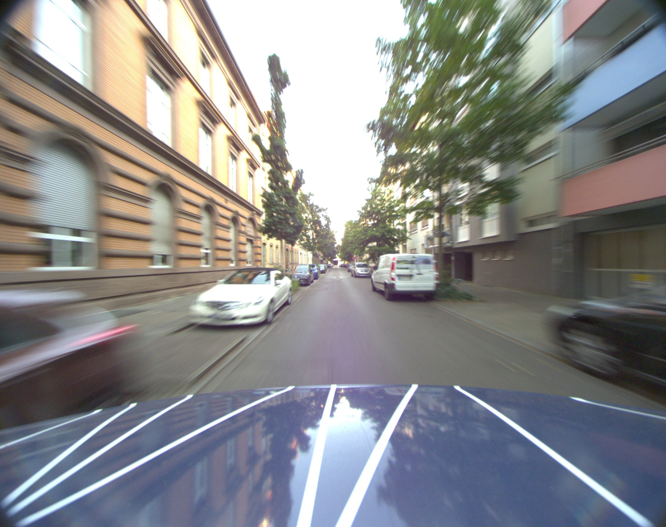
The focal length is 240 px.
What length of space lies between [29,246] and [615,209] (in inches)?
541

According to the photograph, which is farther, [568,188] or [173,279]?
[173,279]

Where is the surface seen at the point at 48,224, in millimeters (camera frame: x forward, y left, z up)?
(5805, 6849, 924)

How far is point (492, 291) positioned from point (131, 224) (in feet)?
50.0

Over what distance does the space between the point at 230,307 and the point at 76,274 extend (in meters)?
4.78

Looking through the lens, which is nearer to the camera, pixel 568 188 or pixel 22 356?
pixel 22 356

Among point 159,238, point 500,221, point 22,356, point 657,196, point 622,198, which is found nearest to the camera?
point 22,356

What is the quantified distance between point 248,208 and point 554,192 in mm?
17111

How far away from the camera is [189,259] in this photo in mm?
10650

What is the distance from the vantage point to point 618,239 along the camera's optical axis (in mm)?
7369

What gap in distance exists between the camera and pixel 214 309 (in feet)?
17.9

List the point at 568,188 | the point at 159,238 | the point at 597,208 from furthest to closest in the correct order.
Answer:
1. the point at 159,238
2. the point at 568,188
3. the point at 597,208

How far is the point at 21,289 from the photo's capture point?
5.00 m

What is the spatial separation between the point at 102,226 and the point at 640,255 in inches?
605

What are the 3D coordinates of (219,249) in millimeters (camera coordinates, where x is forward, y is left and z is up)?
(13282, 6298, 730)

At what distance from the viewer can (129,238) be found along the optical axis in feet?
24.9

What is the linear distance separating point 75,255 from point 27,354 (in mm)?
7642

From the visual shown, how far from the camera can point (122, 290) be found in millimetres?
7364

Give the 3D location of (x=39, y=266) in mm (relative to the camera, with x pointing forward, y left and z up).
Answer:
(5747, 7001, -81)

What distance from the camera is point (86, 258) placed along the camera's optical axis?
264 inches

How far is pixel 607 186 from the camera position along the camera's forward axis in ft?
20.4

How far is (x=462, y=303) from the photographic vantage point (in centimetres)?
899

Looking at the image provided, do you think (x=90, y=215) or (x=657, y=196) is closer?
(x=657, y=196)
